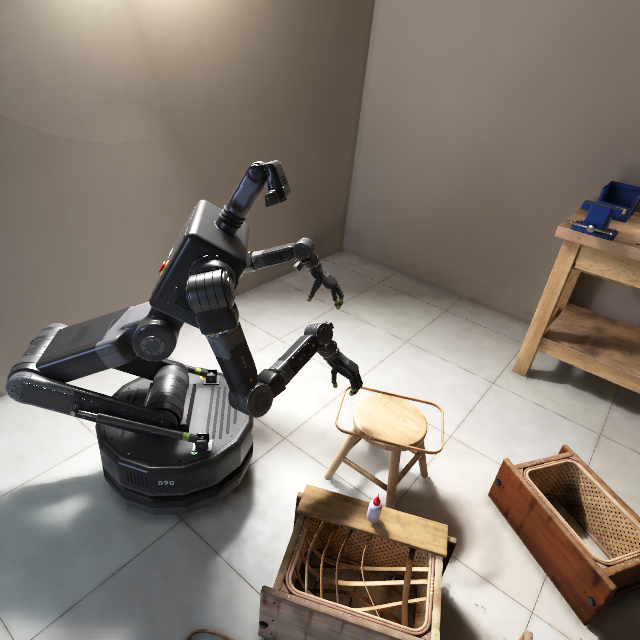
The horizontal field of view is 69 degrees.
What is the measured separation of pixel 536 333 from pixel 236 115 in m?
1.83

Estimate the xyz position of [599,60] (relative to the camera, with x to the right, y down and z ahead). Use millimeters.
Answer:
(1325, -1230, 2193)

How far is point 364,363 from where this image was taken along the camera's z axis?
92.81 inches

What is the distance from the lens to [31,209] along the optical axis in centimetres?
172.3

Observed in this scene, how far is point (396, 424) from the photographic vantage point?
1.58 meters

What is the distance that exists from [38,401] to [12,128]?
0.95m

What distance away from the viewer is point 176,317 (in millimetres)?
1240

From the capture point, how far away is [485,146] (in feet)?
8.70

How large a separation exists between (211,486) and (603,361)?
1.81 metres

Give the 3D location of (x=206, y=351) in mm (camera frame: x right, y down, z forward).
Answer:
(-568, 158, 2314)

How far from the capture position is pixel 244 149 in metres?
2.41

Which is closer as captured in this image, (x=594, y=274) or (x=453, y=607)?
(x=453, y=607)

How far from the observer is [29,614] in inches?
49.06

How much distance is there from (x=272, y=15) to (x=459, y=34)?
104.2cm

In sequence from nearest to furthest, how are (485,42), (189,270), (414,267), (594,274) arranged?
(189,270)
(594,274)
(485,42)
(414,267)

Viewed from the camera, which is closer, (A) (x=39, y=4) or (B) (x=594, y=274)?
(A) (x=39, y=4)

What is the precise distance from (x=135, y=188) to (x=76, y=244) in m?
0.35

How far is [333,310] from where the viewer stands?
2.78 metres

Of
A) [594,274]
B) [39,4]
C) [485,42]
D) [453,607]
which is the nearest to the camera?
[453,607]

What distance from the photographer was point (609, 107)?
2233 mm

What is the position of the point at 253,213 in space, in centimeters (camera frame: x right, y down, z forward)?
(-38.2, -61.1, 265.4)

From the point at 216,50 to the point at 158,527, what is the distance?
6.413 feet

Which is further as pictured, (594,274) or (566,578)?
(594,274)
